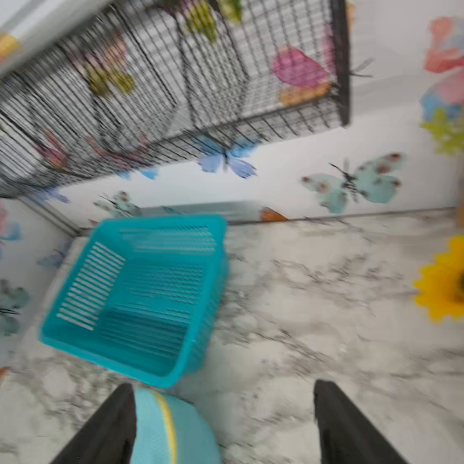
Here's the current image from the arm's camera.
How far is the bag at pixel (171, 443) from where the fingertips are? Roughly 10.2 in.
